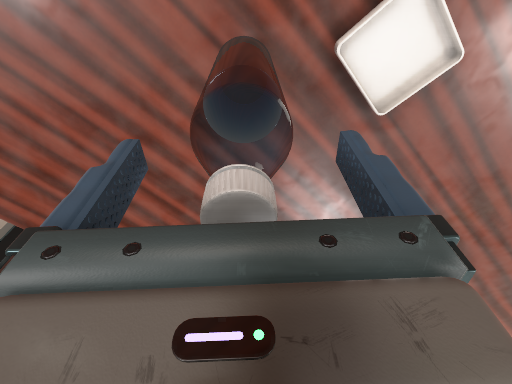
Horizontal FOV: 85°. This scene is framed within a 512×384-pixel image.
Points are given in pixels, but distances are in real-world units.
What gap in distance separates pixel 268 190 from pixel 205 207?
0.086ft

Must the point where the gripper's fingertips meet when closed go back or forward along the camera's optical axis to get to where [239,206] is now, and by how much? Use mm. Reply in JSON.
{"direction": "back", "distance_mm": 52}

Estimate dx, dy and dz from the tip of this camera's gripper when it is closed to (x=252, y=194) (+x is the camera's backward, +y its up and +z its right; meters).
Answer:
(0.056, -0.025, 0.007)

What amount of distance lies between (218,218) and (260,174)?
0.026m

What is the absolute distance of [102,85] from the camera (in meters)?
0.340

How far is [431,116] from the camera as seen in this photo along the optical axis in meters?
0.374

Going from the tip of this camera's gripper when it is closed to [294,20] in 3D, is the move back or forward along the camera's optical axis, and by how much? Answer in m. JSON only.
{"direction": "forward", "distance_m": 0.143}

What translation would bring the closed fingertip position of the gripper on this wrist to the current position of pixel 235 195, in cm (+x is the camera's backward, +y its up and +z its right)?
(5.6, -2.5, 0.1)

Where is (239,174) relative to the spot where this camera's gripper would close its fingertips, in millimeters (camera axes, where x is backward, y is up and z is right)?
(47, -17, 2)

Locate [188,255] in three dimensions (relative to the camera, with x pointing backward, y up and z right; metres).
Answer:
(-0.070, -0.016, -0.017)

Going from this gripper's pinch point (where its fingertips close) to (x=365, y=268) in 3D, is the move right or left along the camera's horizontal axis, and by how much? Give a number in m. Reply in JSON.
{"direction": "right", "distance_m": 0.034}

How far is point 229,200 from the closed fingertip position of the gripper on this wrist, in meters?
0.061

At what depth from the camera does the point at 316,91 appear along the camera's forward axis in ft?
1.152

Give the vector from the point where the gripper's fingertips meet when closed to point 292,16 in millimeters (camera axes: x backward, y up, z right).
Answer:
(-141, 165, 48)

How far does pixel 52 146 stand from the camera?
386mm

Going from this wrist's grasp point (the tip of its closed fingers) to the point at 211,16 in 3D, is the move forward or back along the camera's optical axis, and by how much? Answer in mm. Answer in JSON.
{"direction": "forward", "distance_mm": 139}

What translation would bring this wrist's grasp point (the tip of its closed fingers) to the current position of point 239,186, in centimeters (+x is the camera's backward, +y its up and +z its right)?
(5.4, -2.2, 0.2)

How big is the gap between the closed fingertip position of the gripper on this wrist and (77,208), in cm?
8.7

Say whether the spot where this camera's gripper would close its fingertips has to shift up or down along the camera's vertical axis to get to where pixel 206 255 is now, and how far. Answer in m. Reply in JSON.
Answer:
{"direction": "down", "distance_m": 0.040}

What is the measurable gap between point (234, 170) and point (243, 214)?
0.019m
